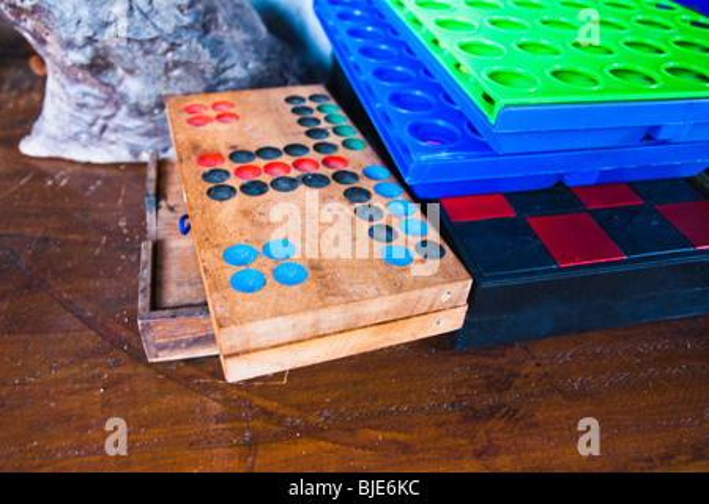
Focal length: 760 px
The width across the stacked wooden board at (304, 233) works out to 15.4 cm.
